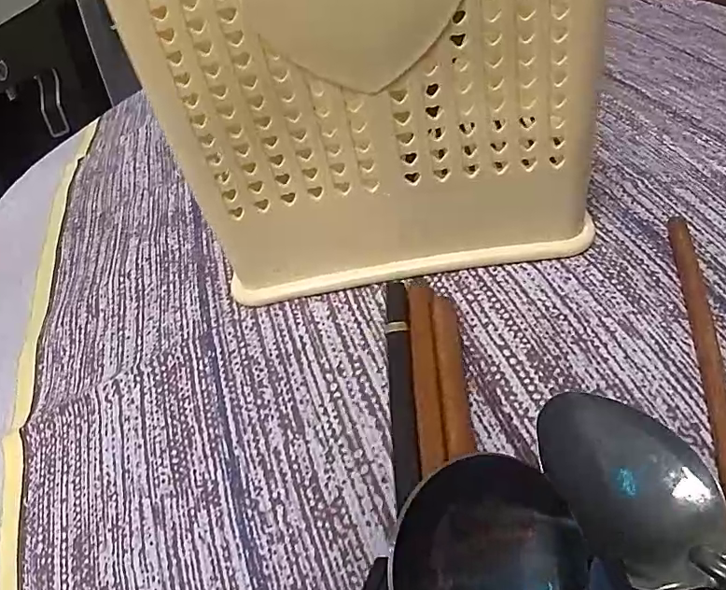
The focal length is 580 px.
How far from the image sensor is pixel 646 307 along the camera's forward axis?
0.165 m

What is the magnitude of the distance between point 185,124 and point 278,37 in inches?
1.51

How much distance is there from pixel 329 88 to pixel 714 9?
0.474m

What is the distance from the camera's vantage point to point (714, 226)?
7.43 inches

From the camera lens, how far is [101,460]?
173 mm

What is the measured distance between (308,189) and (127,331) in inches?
3.85

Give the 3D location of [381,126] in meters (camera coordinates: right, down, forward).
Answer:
(0.003, -0.049, 0.162)

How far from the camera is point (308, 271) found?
20.1cm

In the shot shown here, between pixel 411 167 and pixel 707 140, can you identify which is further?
pixel 707 140

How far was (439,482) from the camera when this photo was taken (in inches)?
4.20

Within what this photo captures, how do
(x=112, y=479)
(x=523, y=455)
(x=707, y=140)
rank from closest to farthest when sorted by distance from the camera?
(x=523, y=455) < (x=112, y=479) < (x=707, y=140)

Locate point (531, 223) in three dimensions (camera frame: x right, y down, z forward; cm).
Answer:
(5.5, -2.5, 18.6)

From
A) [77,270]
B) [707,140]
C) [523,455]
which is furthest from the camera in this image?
[77,270]

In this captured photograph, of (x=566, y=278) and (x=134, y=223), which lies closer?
(x=566, y=278)

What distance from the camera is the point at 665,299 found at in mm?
166

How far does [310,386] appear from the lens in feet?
0.565

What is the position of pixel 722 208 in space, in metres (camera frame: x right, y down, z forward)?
(0.139, -0.041, 0.195)

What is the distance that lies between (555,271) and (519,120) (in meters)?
0.055

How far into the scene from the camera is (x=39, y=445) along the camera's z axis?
186 mm

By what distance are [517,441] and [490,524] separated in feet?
0.140

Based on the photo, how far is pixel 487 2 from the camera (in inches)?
5.33

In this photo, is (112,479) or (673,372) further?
(112,479)

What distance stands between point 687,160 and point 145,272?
9.64 inches
